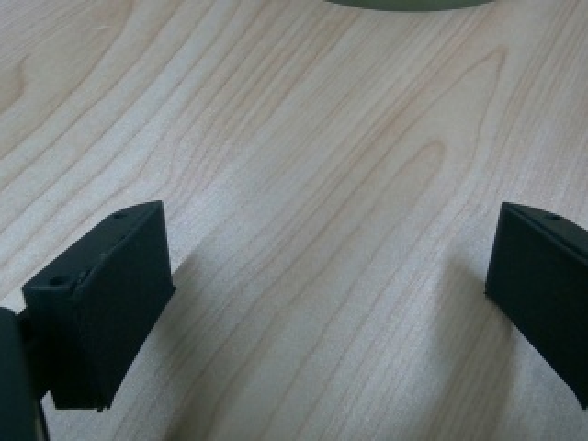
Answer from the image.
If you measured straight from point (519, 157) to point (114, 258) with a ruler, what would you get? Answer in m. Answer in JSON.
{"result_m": 0.112}
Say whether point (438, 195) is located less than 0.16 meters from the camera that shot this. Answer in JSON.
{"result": true}
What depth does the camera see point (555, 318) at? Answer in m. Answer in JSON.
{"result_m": 0.071}
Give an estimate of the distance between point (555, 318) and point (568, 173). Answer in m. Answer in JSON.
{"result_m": 0.064}
